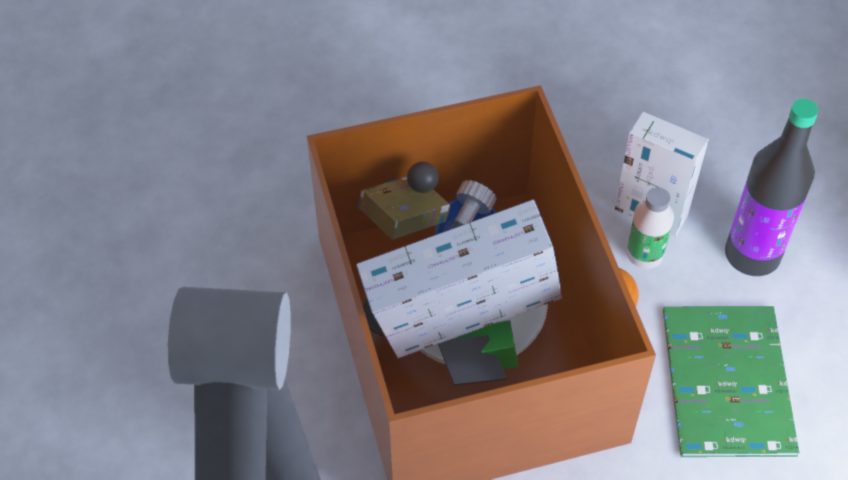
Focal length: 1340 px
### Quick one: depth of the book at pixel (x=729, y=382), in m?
1.68 m

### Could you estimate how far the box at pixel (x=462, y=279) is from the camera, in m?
1.46 m

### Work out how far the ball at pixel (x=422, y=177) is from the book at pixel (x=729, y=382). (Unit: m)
0.46 m

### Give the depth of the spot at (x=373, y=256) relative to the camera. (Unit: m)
1.79 m

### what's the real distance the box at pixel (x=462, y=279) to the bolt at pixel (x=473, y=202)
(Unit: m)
0.24 m

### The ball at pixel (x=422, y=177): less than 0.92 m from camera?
no

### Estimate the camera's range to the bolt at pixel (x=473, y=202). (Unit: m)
1.68 m

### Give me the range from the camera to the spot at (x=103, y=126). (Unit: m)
1.93 m

